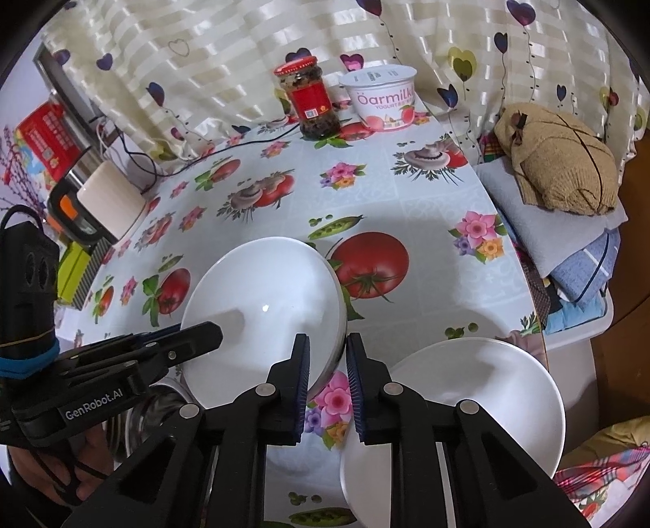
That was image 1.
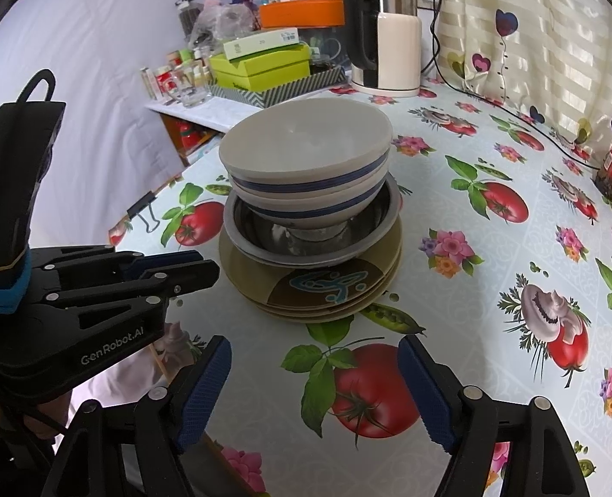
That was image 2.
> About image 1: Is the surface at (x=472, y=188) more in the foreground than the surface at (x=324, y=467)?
Nope.
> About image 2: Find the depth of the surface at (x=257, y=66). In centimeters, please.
42 cm.
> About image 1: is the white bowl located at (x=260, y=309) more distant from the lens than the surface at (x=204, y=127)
Nope.
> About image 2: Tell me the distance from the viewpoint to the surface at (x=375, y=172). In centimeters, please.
14 cm.
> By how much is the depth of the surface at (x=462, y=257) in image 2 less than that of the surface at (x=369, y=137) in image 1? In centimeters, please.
11 cm.
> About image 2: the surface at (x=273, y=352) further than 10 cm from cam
Yep.
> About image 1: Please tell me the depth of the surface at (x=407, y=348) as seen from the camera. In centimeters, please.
16 cm.
